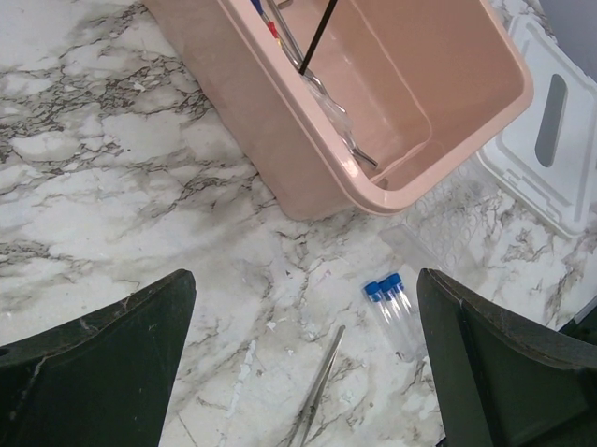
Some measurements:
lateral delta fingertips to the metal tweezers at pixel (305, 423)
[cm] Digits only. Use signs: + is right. -1.1
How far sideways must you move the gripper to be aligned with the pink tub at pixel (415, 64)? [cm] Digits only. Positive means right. 9.4
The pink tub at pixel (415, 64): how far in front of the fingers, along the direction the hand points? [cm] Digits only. 28.6
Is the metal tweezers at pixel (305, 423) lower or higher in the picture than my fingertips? lower
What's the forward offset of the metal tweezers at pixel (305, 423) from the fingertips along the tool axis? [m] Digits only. 0.009
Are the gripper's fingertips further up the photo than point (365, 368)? yes
